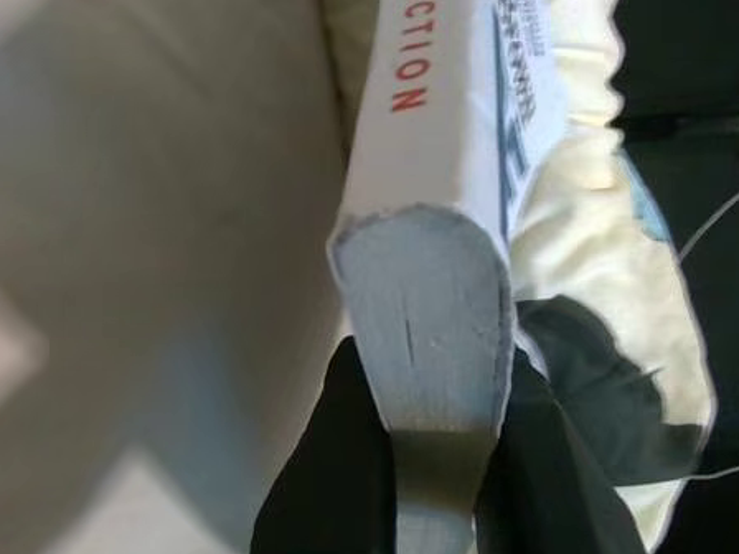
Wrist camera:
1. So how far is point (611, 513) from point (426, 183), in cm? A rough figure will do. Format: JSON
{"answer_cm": 4}
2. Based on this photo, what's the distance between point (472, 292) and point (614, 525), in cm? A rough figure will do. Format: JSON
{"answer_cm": 3}
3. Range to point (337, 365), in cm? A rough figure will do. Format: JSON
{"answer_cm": 8}
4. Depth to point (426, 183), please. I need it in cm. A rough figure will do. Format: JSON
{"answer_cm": 6}
